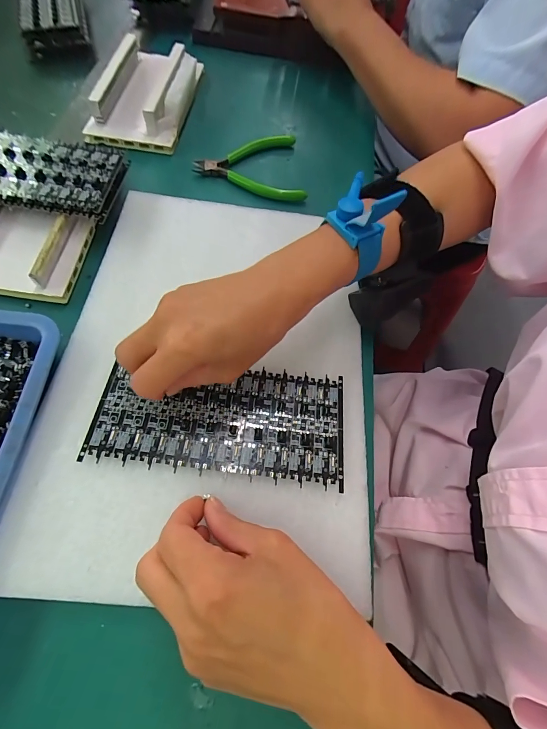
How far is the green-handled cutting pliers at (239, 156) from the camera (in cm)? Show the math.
Edges: (193, 163), (307, 195)
True size parallel to the image plane ≈ 12.3 cm
Apparent size = √((307 - 193)² + (195 - 163)²) = 118 px
Focal length ≈ 340 px
Distance from the camera = focal length · true size / apparent size = 340 · 12.3 / 118 = 35.4 cm
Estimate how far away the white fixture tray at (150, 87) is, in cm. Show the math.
Edges: (135, 35), (114, 146)
True size parallel to the image plane ≈ 12.6 cm
Apparent size = √((135 - 114)² + (146 - 35)²) = 113 px
Distance from the camera = focal length · true size / apparent size = 340 · 12.6 / 113 = 37.9 cm
